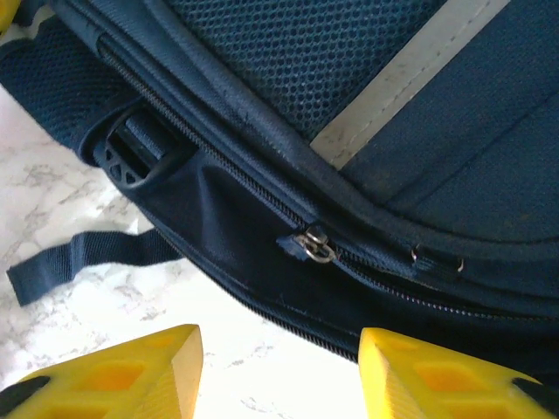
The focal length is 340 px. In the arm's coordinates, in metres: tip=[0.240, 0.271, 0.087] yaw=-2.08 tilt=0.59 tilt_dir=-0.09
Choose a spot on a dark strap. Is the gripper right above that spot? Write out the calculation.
Dark strap: at (55, 266)
Going straight down, the gripper lands at: (323, 302)
Gap right in the image ≈ -0.157 m
Gap up in the image ≈ 0.014 m
Image right, in the arm's axes = (cos(yaw), sin(yaw)) = (cos(-2.08), sin(-2.08)) = (-0.487, -0.873)
Image up, in the arm's axes = (-sin(yaw), cos(yaw)) = (0.873, -0.487)
Move = gap right × image right + gap up × image up = -0.157 × (-0.487, -0.873) + 0.014 × (0.873, -0.487) = (0.089, 0.130) m
Target = tip + move = (0.240, 0.271) + (0.089, 0.130) = (0.329, 0.401) m
Length of the move = √(0.089² + 0.130²) = 0.158 m
Lined up (within 0.02 m)? 0.158 ≥ 0.02, so no
